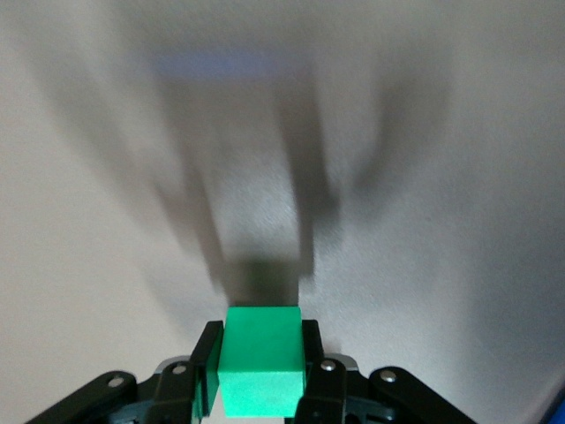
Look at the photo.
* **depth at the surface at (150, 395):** 109 mm.
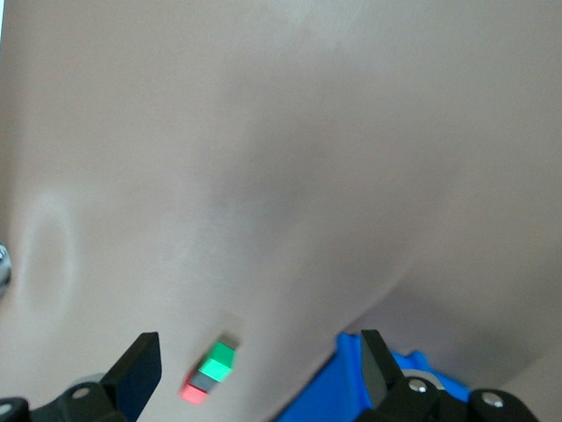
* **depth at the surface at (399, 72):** 353 mm.
